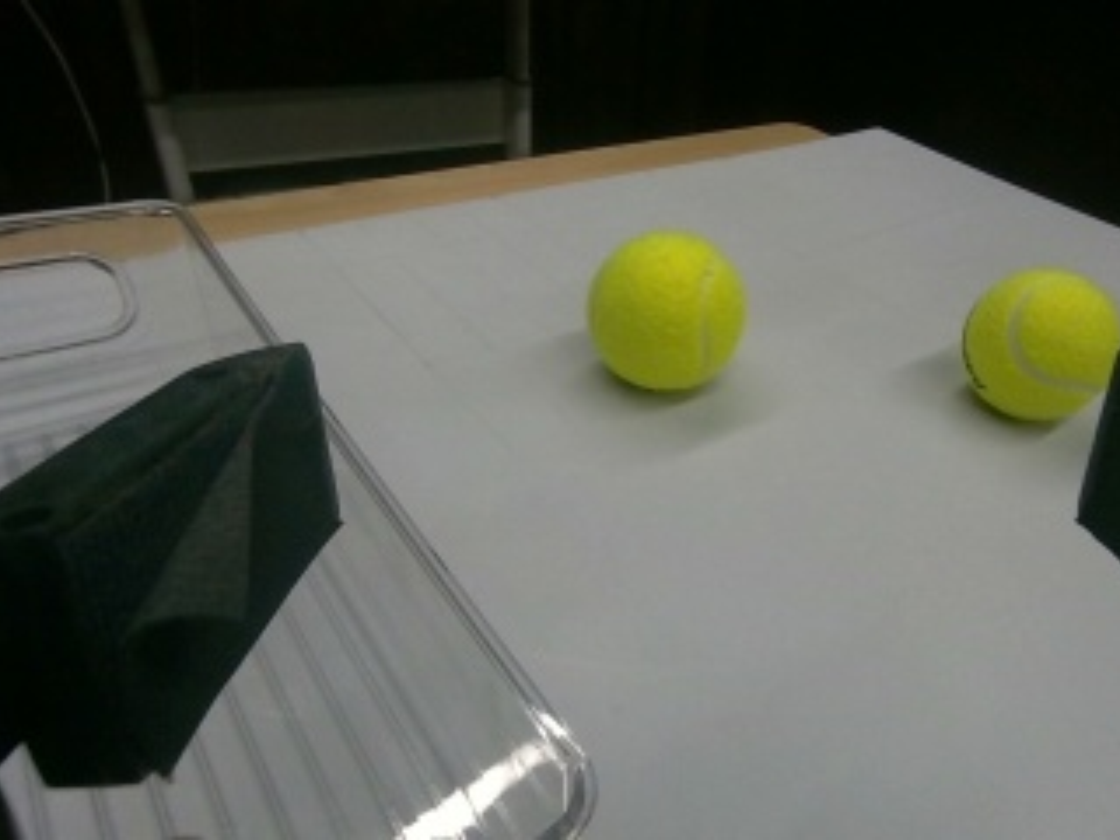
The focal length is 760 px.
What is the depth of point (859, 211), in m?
0.543
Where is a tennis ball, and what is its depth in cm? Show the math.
Location: (1044, 334)
Edge pixels: (1043, 271), (1043, 418)
Size in pixels = 418 - 271 = 147 px
Actual size: about 6.3 cm
Depth = focal length * actual size / size in pixels = 760 * 6.3 / 147 = 32.6 cm
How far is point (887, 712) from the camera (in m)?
0.220
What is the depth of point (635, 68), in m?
1.807
